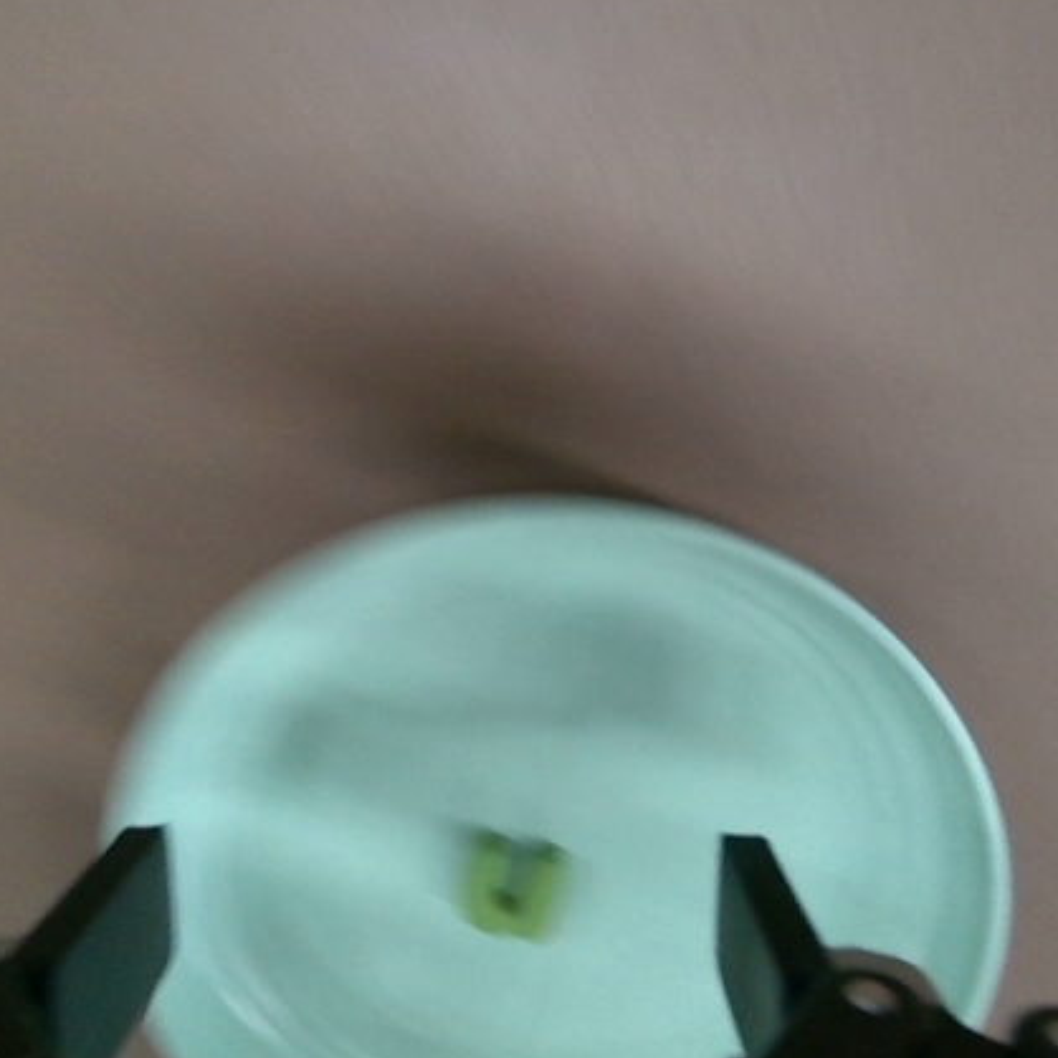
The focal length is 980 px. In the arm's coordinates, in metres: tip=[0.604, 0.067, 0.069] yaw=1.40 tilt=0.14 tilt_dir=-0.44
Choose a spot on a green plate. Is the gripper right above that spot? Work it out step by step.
Green plate: pixel (497, 712)
Going straight down, the gripper lands at: (477, 692)
Error right in the picture ~ 0.005 m
Error up in the picture ~ -0.005 m
Picture right, in the arm's axes = (cos(yaw), sin(yaw)) = (cos(1.40), sin(1.40)) = (0.170, 0.985)
Picture up, in the arm's axes = (-sin(yaw), cos(yaw)) = (-0.985, 0.170)
Move = error right * picture right + error up * picture up = 0.005 * (0.170, 0.985) + (-0.005) * (-0.985, 0.170) = (0.006, 0.004) m
Goal = tip + move = (0.604, 0.067) + (0.006, 0.004) = (0.610, 0.071) m
Length of the move = sqrt(0.006**2 + 0.004**2) = 0.007 m
Lined up (within 0.02 m)? 0.007 < 0.02, so yes
